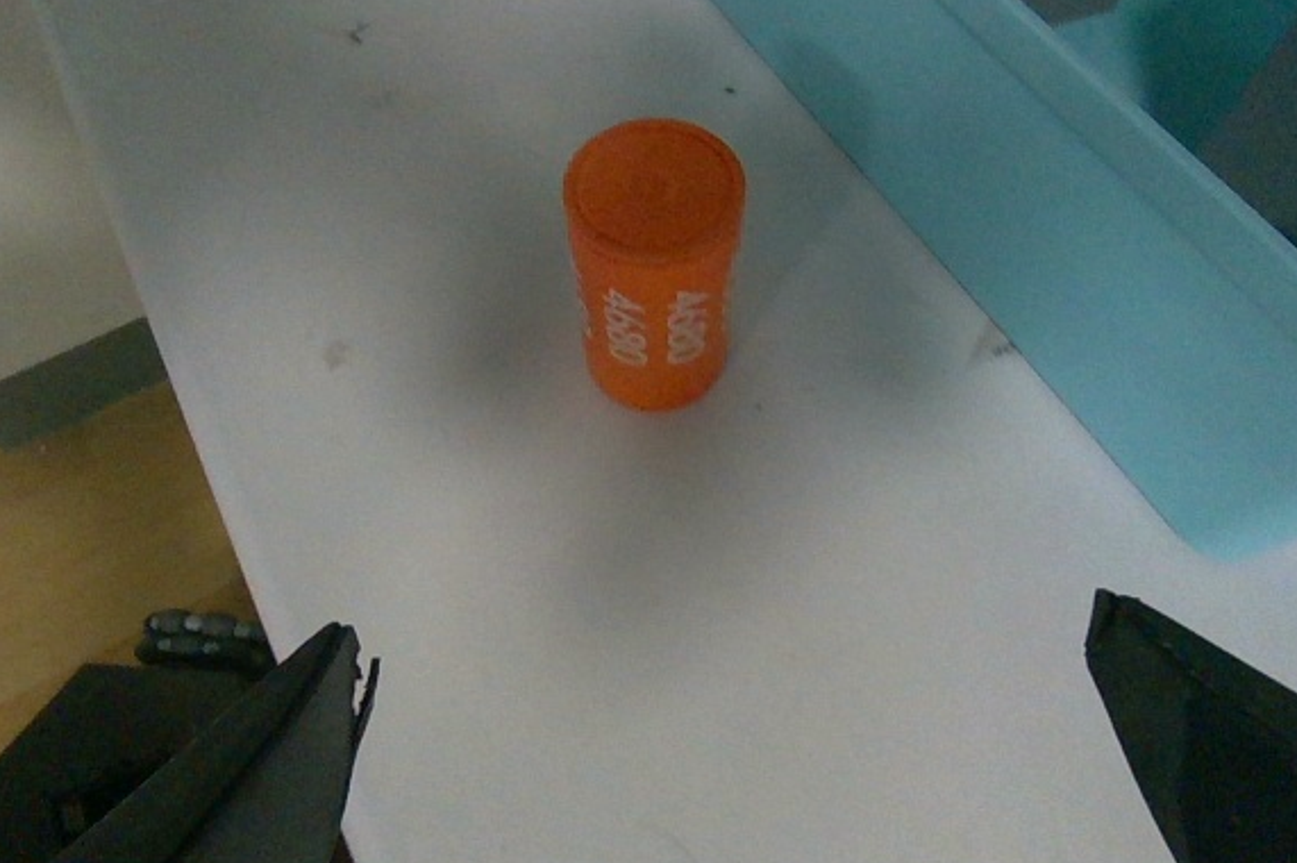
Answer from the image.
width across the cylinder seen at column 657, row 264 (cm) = 4.0
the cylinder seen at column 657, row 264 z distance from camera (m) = 0.215
